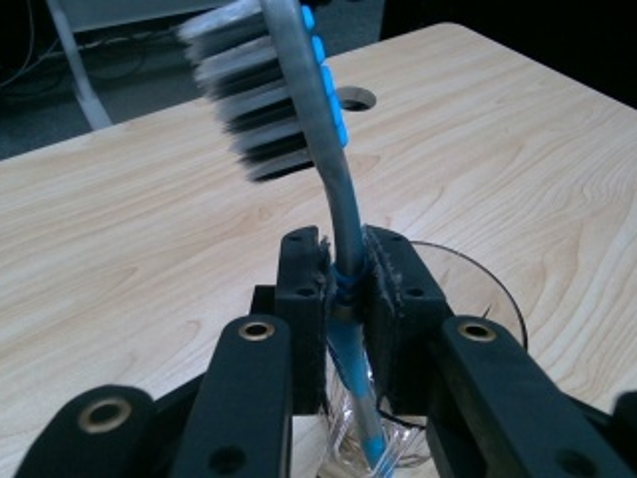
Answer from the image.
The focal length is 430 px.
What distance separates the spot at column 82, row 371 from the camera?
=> around 0.246 m
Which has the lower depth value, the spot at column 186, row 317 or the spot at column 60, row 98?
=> the spot at column 186, row 317
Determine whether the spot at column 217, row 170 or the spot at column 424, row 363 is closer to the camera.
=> the spot at column 424, row 363
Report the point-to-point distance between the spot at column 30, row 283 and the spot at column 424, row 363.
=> around 0.294 m
